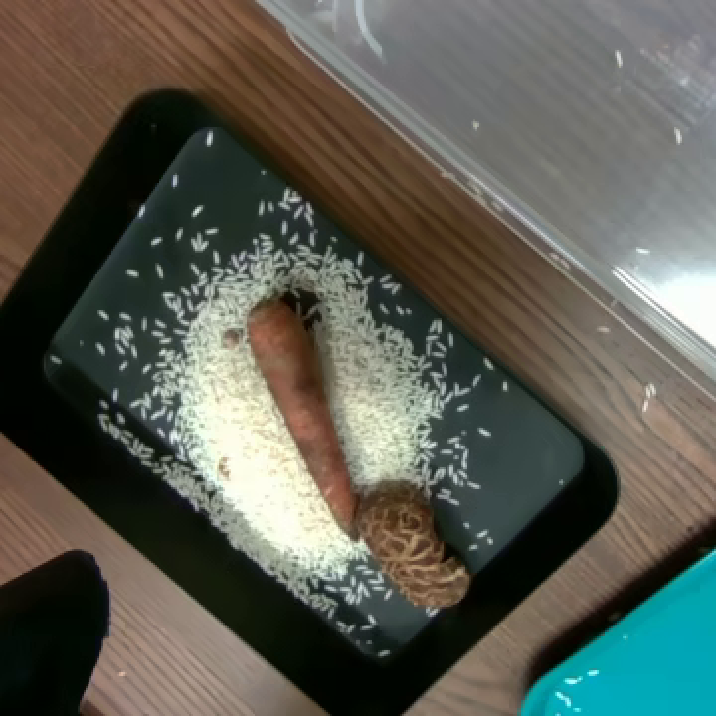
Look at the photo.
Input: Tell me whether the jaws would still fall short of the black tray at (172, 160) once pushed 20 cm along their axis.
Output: yes
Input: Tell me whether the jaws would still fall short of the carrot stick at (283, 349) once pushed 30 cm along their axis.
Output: no
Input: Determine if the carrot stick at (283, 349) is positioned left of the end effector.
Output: yes
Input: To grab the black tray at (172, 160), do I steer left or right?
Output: Hmm, left.
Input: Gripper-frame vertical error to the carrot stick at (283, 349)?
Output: Move the gripper 5.4 cm down.
